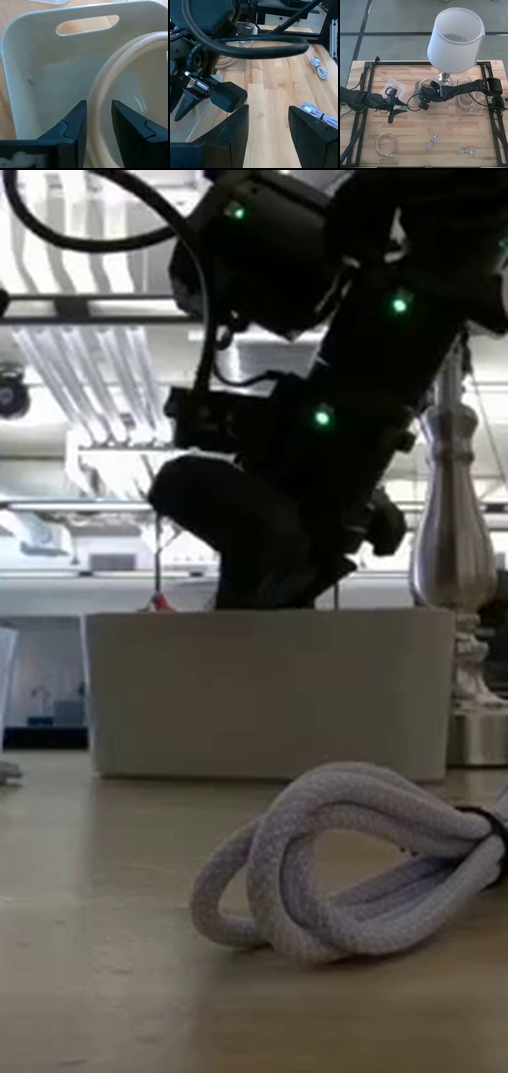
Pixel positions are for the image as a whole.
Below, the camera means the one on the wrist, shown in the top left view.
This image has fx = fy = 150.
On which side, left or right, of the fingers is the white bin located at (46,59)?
left
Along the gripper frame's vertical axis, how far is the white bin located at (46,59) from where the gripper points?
24 mm up
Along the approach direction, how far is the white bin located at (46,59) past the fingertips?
54 mm
